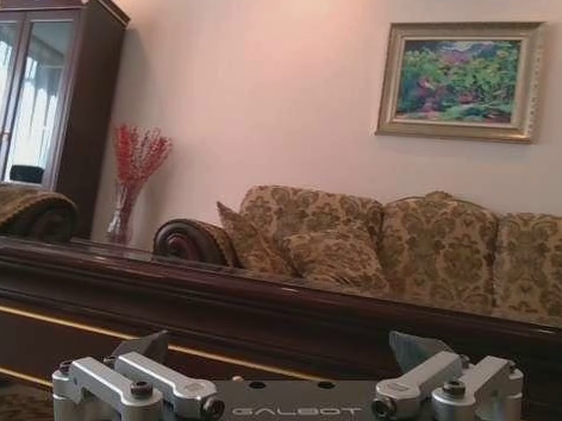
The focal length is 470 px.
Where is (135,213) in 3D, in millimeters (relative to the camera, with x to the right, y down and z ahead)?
(-961, 21, 3017)

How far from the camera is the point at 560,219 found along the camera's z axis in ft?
7.02

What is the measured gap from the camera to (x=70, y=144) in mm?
2842

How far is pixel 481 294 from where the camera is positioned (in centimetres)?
211.5

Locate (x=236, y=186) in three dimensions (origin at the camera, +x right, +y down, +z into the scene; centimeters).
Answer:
(-27.9, -14.8, 287.2)

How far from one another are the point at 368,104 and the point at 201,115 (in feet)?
3.44

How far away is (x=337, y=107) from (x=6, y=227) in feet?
6.36

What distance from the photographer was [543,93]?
2.51m

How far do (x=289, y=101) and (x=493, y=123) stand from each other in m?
1.14

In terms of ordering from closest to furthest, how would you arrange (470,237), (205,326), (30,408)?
(205,326), (30,408), (470,237)

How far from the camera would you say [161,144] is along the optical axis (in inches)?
117.66

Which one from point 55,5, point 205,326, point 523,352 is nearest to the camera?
point 523,352

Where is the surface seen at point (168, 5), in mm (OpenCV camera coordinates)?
(-775, -1408, 3215)

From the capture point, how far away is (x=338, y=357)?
53.6 cm

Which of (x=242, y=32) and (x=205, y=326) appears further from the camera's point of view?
(x=242, y=32)

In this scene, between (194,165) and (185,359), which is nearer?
(185,359)

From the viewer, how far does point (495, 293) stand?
210.5 cm

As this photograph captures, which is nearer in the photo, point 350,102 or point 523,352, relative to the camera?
point 523,352

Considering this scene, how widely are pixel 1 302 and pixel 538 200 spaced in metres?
2.48

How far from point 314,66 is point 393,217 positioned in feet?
3.61

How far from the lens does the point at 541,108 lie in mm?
2499

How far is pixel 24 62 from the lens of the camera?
296.5 centimetres

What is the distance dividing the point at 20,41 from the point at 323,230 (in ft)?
7.61
